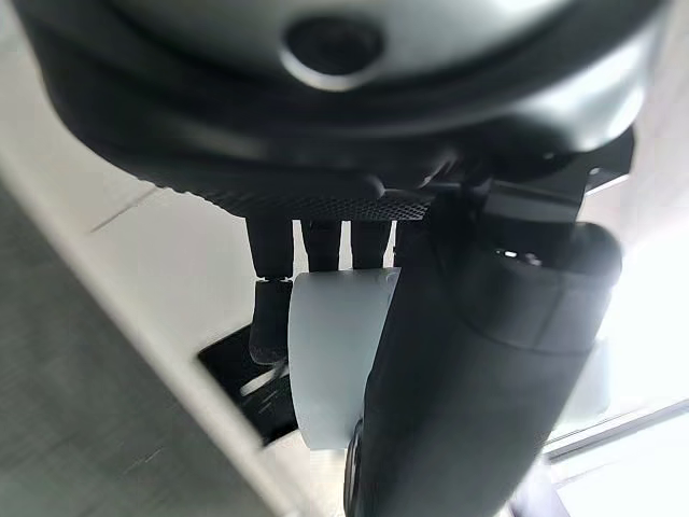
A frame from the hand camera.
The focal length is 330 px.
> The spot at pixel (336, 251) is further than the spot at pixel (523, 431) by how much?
With the spot at pixel (523, 431) set to zero depth, the spot at pixel (336, 251) sits at 7.9 cm.
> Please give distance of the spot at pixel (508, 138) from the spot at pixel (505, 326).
The distance separating the spot at pixel (508, 138) and the spot at pixel (505, 326) is roughly 3.4 cm.
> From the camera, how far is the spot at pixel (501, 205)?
In camera coordinates, the spot at pixel (501, 205) has a depth of 5.9 cm.
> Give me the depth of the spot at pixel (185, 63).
In this image, the depth of the spot at pixel (185, 63) is roughly 4.4 cm.
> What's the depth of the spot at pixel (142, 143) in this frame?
The spot at pixel (142, 143) appears at a camera distance of 5.4 cm.
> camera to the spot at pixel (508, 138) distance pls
The spot at pixel (508, 138) lies at roughly 5.4 cm from the camera.
